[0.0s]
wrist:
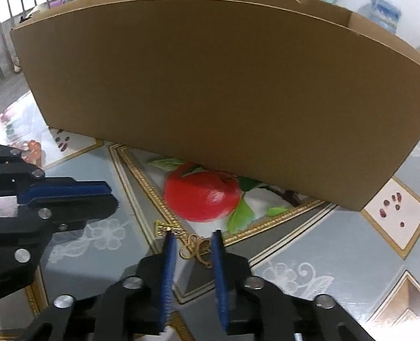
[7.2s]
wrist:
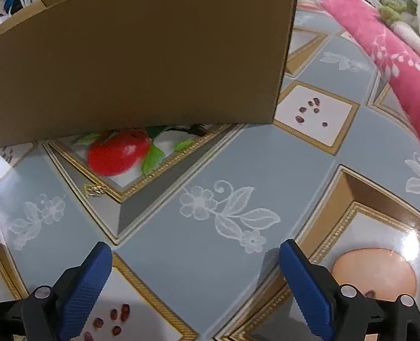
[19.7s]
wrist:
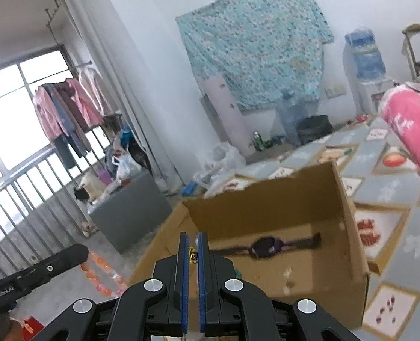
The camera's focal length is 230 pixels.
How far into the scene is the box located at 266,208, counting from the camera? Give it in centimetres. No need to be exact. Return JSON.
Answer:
{"result_cm": 39}
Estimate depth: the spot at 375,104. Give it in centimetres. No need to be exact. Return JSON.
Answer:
{"result_cm": 138}
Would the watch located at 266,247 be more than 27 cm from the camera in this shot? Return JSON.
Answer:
{"result": true}
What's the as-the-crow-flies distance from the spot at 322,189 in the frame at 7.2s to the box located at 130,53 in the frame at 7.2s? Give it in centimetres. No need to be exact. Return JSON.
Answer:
{"result_cm": 14}
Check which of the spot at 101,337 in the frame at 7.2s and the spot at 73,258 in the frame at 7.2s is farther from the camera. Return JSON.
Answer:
{"result": "spot at 73,258 in the frame at 7.2s"}
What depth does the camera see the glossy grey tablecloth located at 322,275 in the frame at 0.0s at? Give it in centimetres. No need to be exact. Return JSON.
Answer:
{"result_cm": 11}
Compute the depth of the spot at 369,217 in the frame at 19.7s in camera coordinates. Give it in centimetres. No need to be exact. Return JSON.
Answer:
{"result_cm": 31}
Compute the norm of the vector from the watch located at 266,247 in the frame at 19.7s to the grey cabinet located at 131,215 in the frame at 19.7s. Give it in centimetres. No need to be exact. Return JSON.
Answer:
{"result_cm": 139}
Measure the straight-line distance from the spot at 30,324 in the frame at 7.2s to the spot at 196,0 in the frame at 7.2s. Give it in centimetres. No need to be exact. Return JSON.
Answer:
{"result_cm": 15}
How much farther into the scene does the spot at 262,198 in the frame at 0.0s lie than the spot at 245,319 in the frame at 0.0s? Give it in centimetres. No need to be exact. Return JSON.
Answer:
{"result_cm": 9}
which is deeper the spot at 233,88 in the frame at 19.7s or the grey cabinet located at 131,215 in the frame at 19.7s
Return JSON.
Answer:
{"result": "spot at 233,88 in the frame at 19.7s"}
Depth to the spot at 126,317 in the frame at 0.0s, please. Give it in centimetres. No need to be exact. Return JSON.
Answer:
{"result_cm": 6}
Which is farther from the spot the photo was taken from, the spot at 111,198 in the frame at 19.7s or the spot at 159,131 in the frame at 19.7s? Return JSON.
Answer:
{"result": "spot at 159,131 in the frame at 19.7s"}
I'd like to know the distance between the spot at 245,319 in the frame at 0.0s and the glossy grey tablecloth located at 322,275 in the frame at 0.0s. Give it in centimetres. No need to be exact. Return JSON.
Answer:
{"result_cm": 7}
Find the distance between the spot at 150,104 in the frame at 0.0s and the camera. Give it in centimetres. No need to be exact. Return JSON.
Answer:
{"result_cm": 13}
